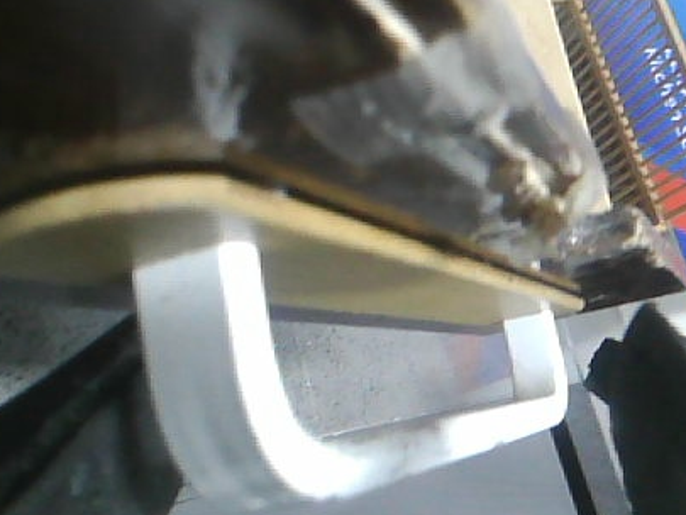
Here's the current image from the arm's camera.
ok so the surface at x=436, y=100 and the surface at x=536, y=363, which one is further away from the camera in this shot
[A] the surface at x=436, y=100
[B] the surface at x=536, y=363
[B]
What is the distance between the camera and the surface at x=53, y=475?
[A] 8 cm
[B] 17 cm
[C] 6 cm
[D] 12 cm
[A]
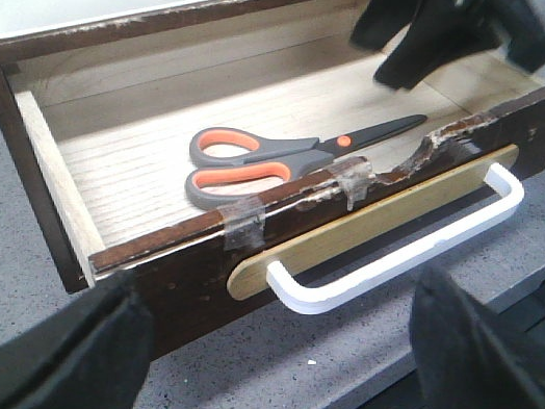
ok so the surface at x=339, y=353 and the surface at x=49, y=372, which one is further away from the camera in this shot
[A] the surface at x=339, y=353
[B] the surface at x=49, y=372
[A]
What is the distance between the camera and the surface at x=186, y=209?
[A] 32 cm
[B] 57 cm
[A]
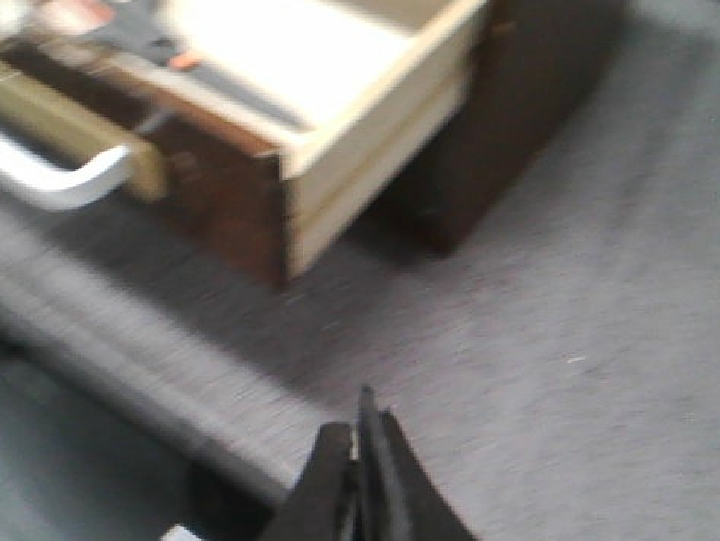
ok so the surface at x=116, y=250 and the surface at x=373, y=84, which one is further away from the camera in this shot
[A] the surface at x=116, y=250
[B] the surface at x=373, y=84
[A]
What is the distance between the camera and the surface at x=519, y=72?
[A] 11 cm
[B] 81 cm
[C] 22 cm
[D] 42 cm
[D]
